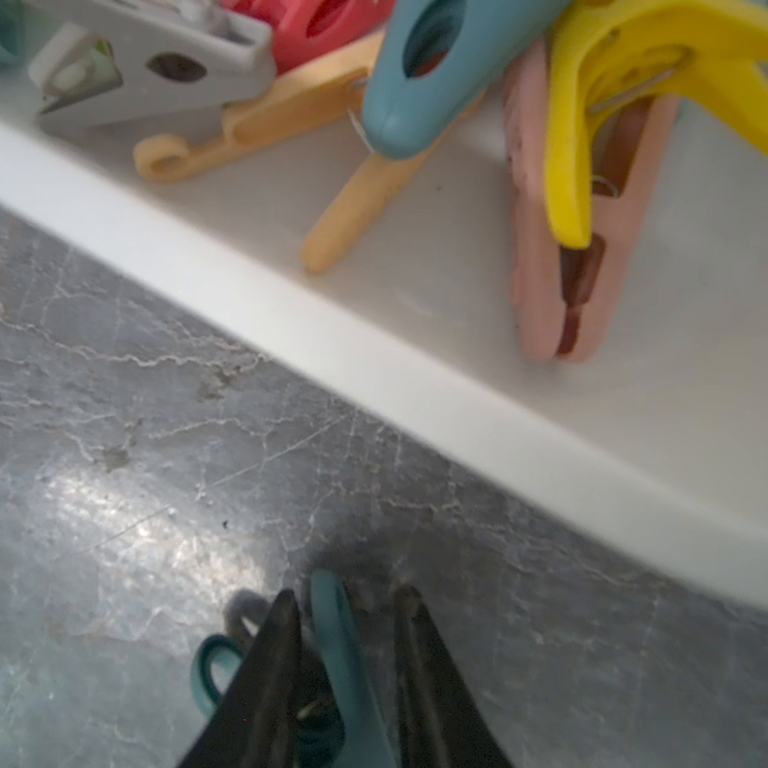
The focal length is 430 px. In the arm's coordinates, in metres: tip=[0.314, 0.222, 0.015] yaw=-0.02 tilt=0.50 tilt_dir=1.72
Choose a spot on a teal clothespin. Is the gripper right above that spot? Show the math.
Teal clothespin: at (333, 638)
Where the gripper would land: (340, 620)
Error right in the image ≈ -0.001 m
Error up in the image ≈ -0.002 m
Image right, in the arm's axes = (cos(yaw), sin(yaw)) = (cos(-0.02), sin(-0.02)) = (1.000, -0.020)
Image up, in the arm's axes = (-sin(yaw), cos(yaw)) = (0.020, 1.000)
Move = error right · image right + error up · image up = -0.001 · (1.000, -0.020) + (-0.002) · (0.020, 1.000) = (-0.001, -0.002) m
New position = tip + move = (0.314, 0.222) + (-0.001, -0.002) = (0.313, 0.220) m
Distance to move = √((-0.001)² + (-0.002)²) = 0.002 m
Lined up (within 0.02 m)? 0.002 < 0.02, so yes
